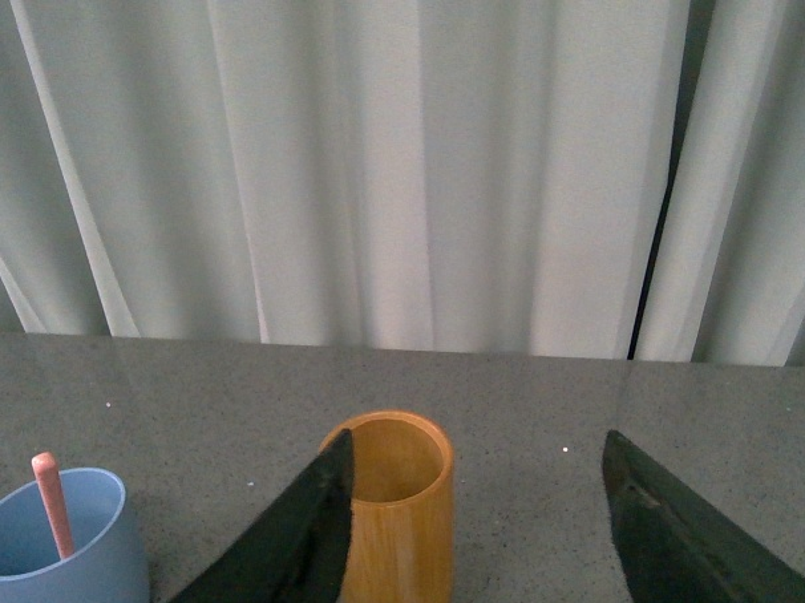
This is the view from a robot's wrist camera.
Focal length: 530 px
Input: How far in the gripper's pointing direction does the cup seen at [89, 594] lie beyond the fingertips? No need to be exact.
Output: Looks like 0.10 meters.
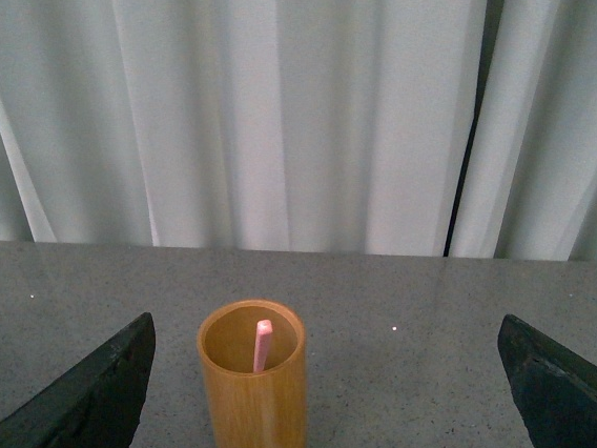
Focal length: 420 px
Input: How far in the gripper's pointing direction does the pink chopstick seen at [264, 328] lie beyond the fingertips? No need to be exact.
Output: Looks like 0.08 meters.
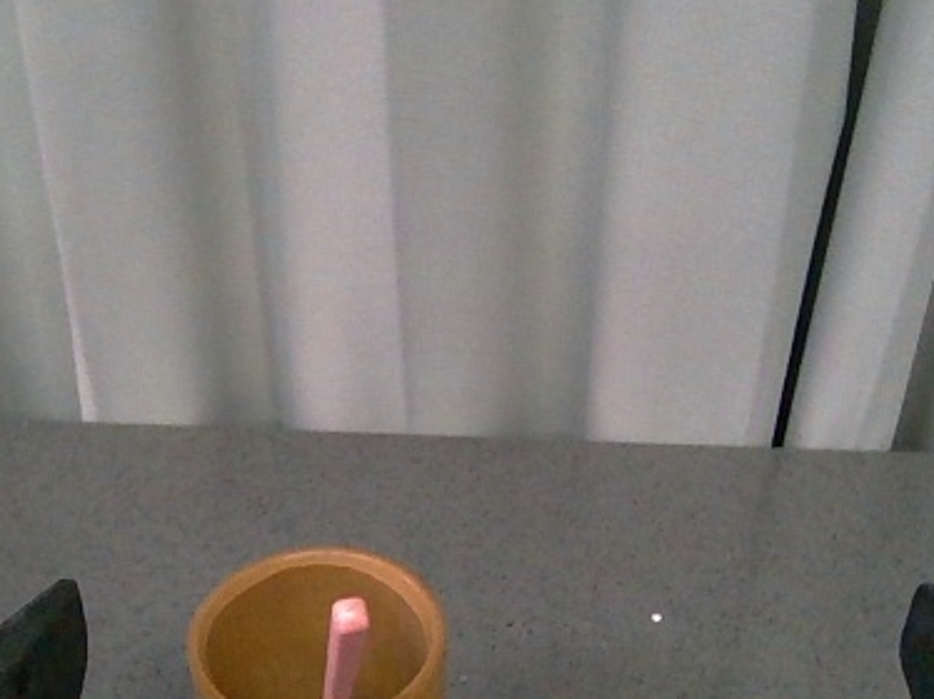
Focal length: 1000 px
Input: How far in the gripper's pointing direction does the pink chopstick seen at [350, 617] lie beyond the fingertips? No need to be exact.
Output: Looks like 0.08 meters.
